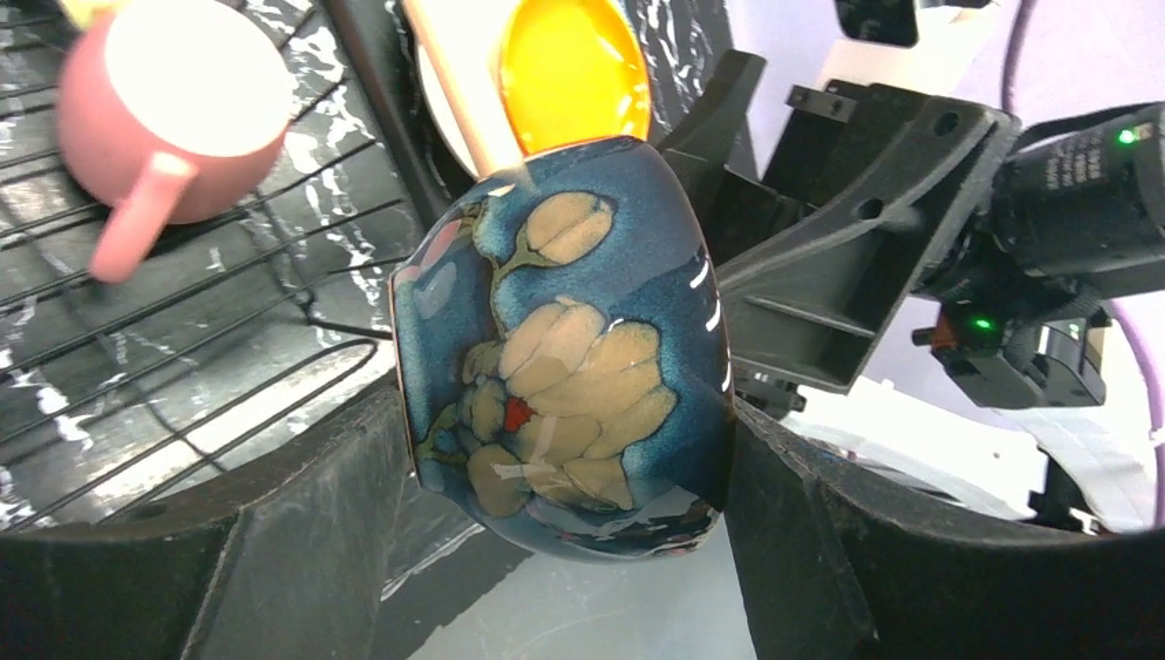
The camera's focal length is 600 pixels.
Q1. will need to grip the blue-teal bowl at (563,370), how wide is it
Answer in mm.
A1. About 72 millimetres across.

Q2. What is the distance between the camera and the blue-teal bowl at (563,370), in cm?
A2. Its depth is about 11.8 centimetres.

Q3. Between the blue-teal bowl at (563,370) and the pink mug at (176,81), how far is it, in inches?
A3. Close to 7.6 inches.

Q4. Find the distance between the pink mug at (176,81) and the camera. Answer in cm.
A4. Approximately 20.8 centimetres.

